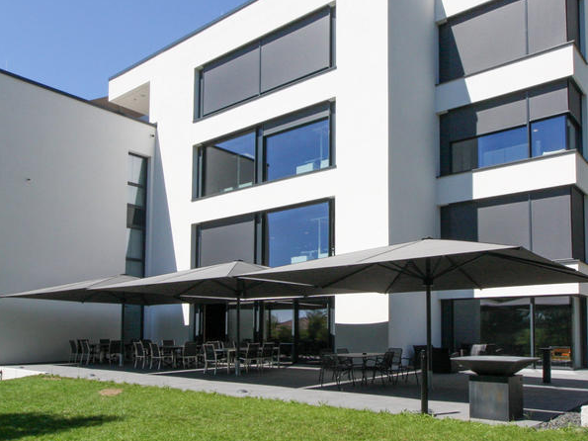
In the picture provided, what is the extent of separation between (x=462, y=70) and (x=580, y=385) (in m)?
9.92

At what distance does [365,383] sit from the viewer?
564 inches

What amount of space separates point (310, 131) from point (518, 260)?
34.0 feet

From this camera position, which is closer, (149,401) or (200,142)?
(149,401)

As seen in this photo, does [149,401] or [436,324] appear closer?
[149,401]

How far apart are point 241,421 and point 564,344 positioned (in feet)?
35.9

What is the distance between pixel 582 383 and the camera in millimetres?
13968

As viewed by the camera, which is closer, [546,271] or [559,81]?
[546,271]

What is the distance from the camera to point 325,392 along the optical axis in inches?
507

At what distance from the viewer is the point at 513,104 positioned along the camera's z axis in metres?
18.3

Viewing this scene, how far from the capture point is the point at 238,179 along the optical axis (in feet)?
73.1

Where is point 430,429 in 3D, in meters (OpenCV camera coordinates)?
(1.77, 2.69, 8.65)

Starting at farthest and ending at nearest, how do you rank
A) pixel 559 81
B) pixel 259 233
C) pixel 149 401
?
1. pixel 259 233
2. pixel 559 81
3. pixel 149 401

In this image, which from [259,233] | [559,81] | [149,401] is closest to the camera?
[149,401]

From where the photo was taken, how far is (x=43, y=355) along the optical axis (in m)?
22.4

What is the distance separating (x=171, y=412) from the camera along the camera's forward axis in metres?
10.3

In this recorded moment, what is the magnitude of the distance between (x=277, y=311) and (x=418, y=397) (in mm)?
8708

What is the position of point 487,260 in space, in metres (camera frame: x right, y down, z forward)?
(3.31, 0.68, 11.20)

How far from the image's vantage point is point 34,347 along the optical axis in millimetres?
22078

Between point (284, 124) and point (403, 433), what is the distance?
13778mm

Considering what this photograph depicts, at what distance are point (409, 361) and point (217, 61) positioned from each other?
12.7 metres

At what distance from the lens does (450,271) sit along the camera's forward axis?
11.8 metres

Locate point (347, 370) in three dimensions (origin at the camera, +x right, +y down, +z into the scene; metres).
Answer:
(1.11, 3.06, 13.74)
